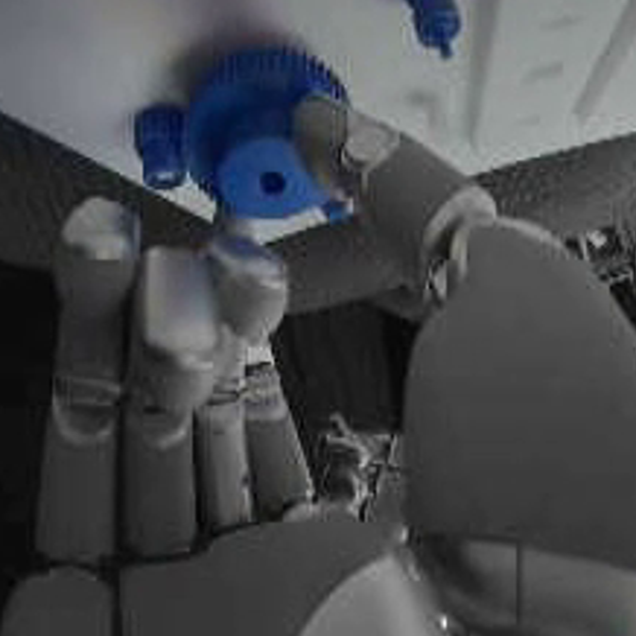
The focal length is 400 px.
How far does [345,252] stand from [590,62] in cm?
27.4

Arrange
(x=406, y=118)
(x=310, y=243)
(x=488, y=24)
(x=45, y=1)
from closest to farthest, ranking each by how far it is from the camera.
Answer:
(x=45, y=1) → (x=488, y=24) → (x=406, y=118) → (x=310, y=243)

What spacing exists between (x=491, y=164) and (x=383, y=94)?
0.12m

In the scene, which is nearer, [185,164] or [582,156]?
[185,164]

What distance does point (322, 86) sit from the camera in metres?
0.12

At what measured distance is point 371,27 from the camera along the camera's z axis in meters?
0.11

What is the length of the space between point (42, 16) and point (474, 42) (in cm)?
14.2

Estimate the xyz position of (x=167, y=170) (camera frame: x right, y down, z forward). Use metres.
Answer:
(-0.053, -0.041, 0.129)

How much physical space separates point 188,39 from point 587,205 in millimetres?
454

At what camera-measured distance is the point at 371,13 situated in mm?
107

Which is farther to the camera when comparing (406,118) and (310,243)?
(310,243)

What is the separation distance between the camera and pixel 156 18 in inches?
3.65

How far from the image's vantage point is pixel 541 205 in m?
0.35

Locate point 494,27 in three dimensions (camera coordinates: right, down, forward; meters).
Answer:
(0.059, -0.077, 0.109)

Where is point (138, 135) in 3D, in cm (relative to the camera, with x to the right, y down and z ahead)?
(-6.5, -5.2, 12.6)

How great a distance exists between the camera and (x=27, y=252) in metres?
0.22

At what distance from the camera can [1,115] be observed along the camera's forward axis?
0.357 ft

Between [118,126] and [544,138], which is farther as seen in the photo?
[544,138]

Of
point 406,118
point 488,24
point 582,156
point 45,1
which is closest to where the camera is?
point 45,1

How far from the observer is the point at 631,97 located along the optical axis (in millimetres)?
162

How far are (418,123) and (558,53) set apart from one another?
0.07 m

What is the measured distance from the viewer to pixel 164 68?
112mm

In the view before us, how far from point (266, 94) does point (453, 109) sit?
10.0 centimetres
